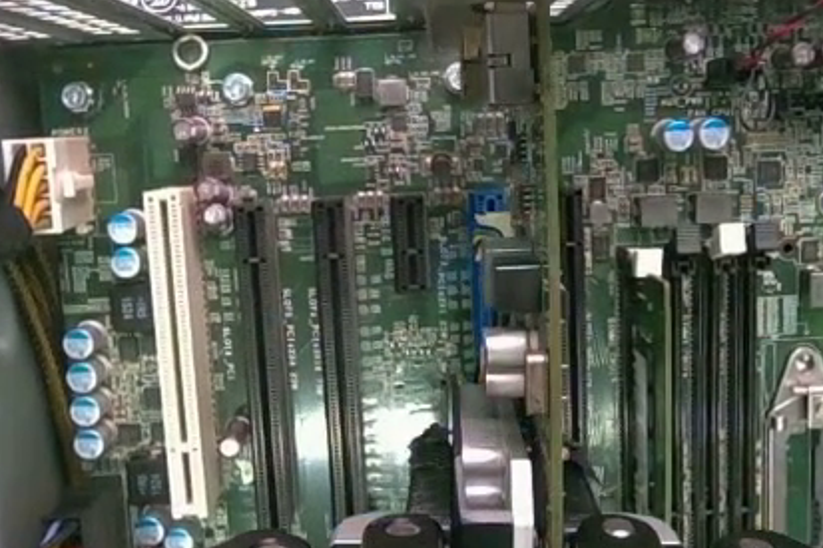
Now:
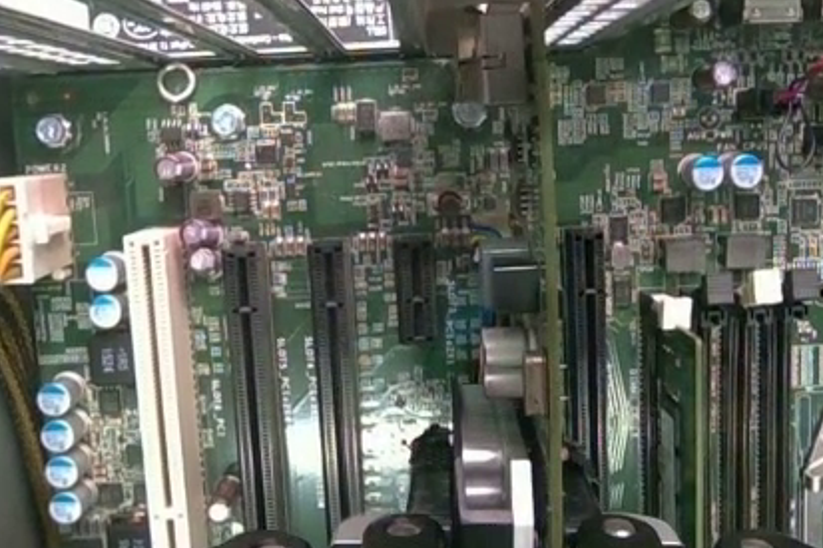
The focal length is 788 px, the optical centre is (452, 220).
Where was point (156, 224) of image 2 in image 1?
[171, 183]
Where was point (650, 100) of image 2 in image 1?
[627, 69]
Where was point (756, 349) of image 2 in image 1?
[724, 299]
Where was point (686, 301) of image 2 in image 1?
[657, 251]
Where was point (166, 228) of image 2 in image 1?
[181, 186]
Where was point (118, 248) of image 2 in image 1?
[137, 204]
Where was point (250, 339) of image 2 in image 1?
[258, 288]
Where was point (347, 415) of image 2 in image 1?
[348, 360]
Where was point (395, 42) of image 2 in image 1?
[391, 16]
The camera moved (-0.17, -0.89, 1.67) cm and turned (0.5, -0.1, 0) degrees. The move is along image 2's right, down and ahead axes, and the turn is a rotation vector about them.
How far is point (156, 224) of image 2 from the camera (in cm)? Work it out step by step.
Same point in image 1: (171, 183)
Lens distortion: small
With the camera's turn undone = (171, 183) rotated by (-0.5, 0.1, 0) degrees = (173, 190)
Disparity in y = 190 − 224 = -34 px
Pixels from centre = 190 − 220 = -30 px
Depth = (focal length × move down − pixels from centre × move ahead) / disparity = (788 × (-0.89) − (-30) × 1.67) / (-34) = (-701.32 − (-50.1)) / (-34) = -651.22 / (-34) = 19.2 cm
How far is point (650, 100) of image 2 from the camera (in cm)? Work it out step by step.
Same point in image 1: (627, 69)
Lens distortion: small
With the camera's turn undone = (627, 69) rotated by (-0.5, 0.1, 0) degrees = (628, 76)
Disparity in y = 76 − 100 = -24 px
Pixels from centre = 76 − 220 = -144 px
Depth = (focal length × move down − pixels from centre × move ahead) / disparity = (788 × (-0.89) − (-144) × 1.67) / (-24) = (-701.32 − (-240.48)) / (-24) = -460.84 / (-24) = 19.2 cm
